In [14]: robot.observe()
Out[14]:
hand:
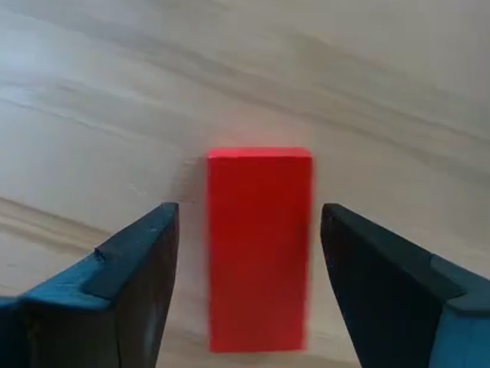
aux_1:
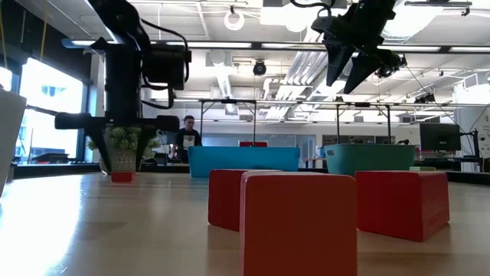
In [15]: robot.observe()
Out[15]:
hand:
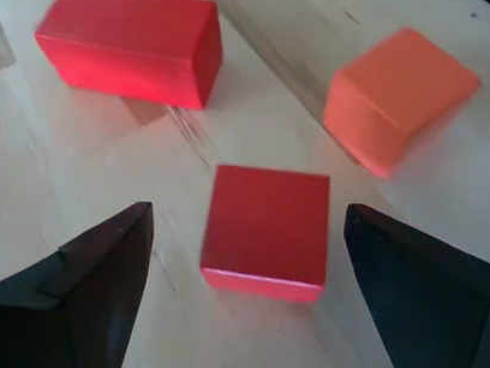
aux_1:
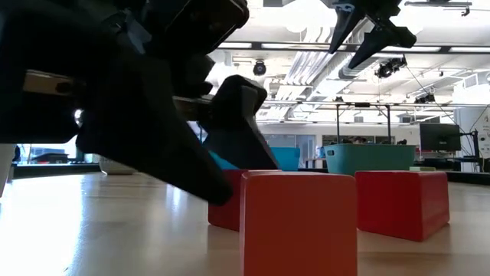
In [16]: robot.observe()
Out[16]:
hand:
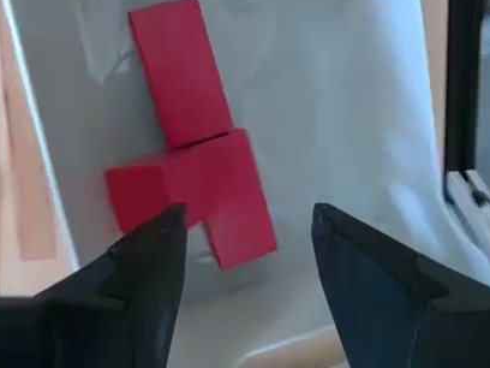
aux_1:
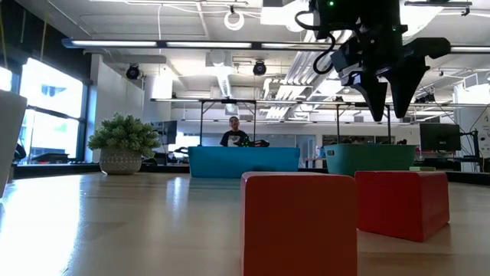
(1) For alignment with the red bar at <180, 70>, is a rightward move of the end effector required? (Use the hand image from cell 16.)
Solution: no
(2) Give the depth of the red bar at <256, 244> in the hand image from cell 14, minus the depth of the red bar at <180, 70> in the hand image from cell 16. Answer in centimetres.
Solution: -5.4 centimeters
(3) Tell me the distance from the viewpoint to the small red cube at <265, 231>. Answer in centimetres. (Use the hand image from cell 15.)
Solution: about 9.7 centimeters
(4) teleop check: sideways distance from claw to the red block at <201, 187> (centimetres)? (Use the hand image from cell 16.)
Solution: 1.9 centimeters to the left
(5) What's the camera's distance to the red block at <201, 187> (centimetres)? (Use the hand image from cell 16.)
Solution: about 17.1 centimeters
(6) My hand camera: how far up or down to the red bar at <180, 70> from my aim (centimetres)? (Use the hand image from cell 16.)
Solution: 3.2 centimeters up
